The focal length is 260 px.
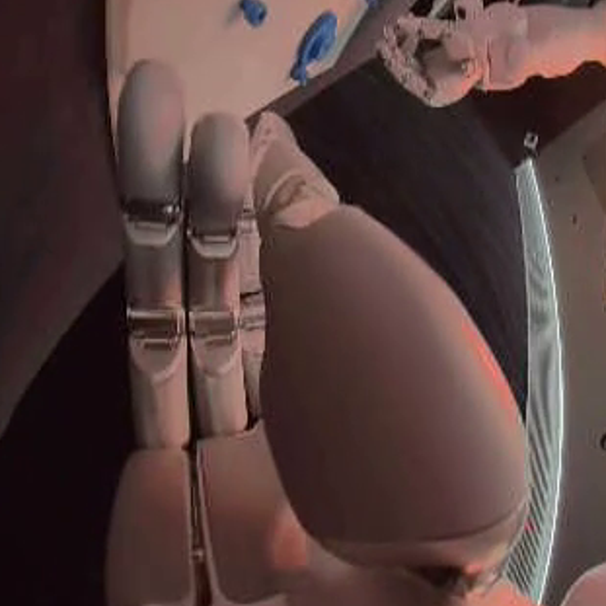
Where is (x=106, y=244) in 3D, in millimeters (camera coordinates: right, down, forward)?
(-181, -36, 202)

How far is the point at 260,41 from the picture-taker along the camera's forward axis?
173mm

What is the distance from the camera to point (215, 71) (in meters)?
0.159

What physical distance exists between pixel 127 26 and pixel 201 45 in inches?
2.43

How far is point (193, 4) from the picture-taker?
9.3 cm

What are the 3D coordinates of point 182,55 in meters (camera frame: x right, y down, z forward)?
(-0.076, -0.113, 0.118)

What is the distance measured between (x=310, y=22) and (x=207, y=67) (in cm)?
14.6

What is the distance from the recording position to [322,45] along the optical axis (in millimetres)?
250

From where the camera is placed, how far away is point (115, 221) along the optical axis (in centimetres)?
19.7

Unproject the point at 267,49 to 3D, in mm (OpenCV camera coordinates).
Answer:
(-37, -184, 194)

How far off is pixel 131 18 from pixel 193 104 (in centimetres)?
10.1

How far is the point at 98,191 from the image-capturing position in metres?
0.151

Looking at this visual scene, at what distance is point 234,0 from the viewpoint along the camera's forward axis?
0.368ft

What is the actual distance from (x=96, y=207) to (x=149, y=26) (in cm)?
11.9

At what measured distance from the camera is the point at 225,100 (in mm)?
206

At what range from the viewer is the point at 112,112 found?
4.47 inches

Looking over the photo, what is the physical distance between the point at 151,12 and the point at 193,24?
1.28 inches
